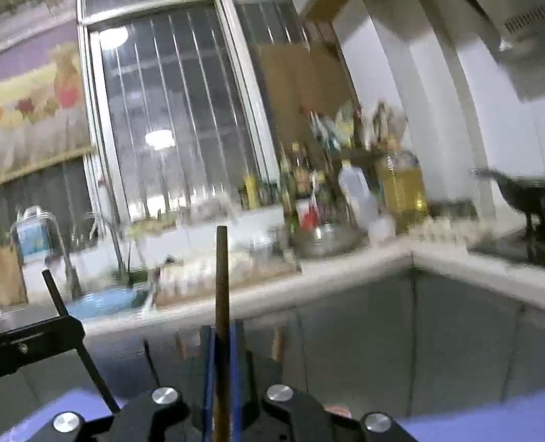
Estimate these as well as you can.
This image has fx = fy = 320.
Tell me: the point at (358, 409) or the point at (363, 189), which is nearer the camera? the point at (358, 409)
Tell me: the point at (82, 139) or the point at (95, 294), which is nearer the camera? the point at (95, 294)
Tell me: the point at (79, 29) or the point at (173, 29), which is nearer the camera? the point at (79, 29)
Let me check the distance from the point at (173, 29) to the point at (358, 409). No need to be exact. approx. 73 inches
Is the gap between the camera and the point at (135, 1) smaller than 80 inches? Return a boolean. true
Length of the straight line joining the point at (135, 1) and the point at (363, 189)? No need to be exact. approx. 56 inches
